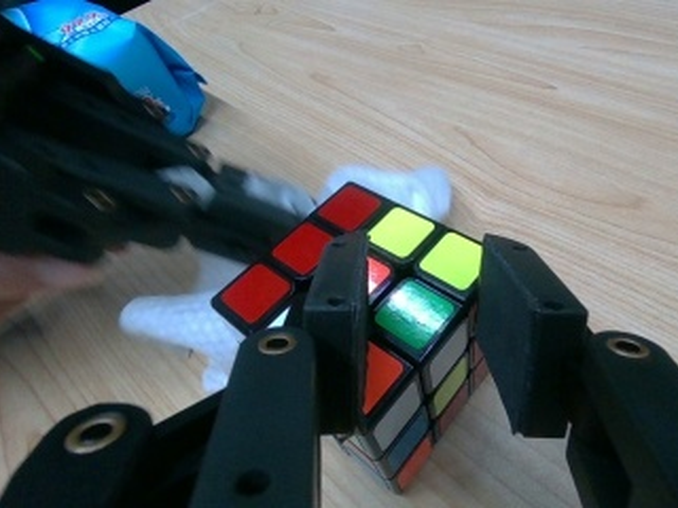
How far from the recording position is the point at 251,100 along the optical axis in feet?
0.990

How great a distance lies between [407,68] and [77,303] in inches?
8.80

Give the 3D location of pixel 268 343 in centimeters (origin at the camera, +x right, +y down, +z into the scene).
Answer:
(-1.0, 1.3, 6.9)

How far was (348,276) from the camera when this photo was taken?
79mm

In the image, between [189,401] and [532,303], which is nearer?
[532,303]

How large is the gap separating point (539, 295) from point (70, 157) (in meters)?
0.118

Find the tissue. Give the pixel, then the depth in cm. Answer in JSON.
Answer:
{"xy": [397, 185], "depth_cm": 20.7}

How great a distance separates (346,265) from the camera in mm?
83

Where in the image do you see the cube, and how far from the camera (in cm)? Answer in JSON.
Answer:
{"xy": [354, 212], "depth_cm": 11.7}

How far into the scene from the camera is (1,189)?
0.112 metres

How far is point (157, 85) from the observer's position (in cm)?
25.9

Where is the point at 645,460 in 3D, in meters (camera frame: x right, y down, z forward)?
(0.035, 0.023, 0.049)

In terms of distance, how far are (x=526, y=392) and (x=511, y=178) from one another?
151mm

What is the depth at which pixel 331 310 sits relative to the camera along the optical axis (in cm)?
7.0

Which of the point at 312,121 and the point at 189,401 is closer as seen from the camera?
the point at 189,401

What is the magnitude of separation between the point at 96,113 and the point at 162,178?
0.032m

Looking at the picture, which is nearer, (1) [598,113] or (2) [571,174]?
(2) [571,174]

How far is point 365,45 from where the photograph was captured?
0.320 metres

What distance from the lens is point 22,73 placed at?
0.433ft
